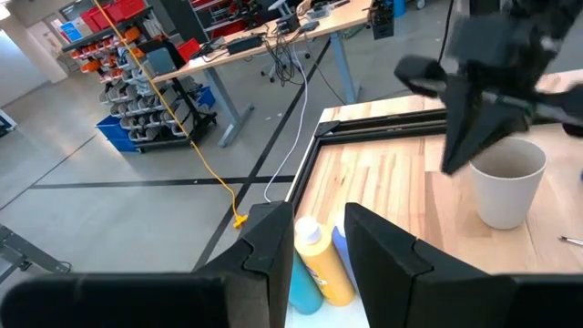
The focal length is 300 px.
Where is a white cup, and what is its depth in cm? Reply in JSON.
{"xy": [508, 167], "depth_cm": 41.2}
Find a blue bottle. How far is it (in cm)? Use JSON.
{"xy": [306, 299], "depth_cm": 41.3}
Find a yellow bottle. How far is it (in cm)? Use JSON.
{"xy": [314, 246], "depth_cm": 35.8}
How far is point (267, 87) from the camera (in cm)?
352.1
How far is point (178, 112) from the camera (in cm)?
278.5
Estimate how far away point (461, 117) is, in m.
0.265
